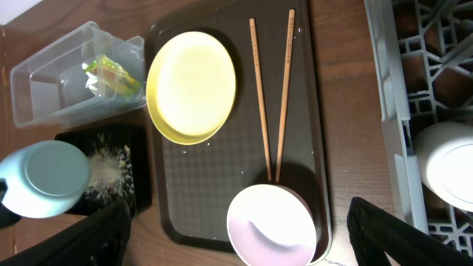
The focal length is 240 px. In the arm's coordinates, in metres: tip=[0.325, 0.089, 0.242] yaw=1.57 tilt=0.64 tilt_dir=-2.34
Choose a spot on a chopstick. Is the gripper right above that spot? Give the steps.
Chopstick: at (252, 21)
Going straight down, the gripper lands at: (324, 159)
Error right in the image ≈ -0.100 m
Error up in the image ≈ 0.198 m
Image right, in the arm's axes = (cos(yaw), sin(yaw)) = (cos(1.57), sin(1.57)) = (0.001, 1.000)
Image up, in the arm's axes = (-sin(yaw), cos(yaw)) = (-1.000, 0.001)
Move = error right * image right + error up * image up = -0.100 * (0.001, 1.000) + 0.198 * (-1.000, 0.001) = (-0.198, -0.100) m
New position = tip + move = (0.325, 0.089) + (-0.198, -0.100) = (0.127, -0.011) m
Length of the move = sqrt((-0.198)^2 + (-0.100)^2) = 0.222 m
Lined up (within 0.02 m)? 0.222 >= 0.02, so no
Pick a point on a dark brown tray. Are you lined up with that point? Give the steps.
Dark brown tray: at (205, 171)
Going straight down, the gripper lands at: (324, 159)
Error right in the image ≈ -0.189 m
Error up in the image ≈ -0.031 m
Image right, in the arm's axes = (cos(yaw), sin(yaw)) = (cos(1.57), sin(1.57)) = (0.001, 1.000)
Image up, in the arm's axes = (-sin(yaw), cos(yaw)) = (-1.000, 0.001)
Move = error right * image right + error up * image up = -0.189 * (0.001, 1.000) + (-0.031) * (-1.000, 0.001) = (0.031, -0.189) m
New position = tip + move = (0.325, 0.089) + (0.031, -0.189) = (0.356, -0.100) m
Length of the move = sqrt(0.031^2 + (-0.189)^2) = 0.192 m
Lined up (within 0.02 m)? 0.192 >= 0.02, so no
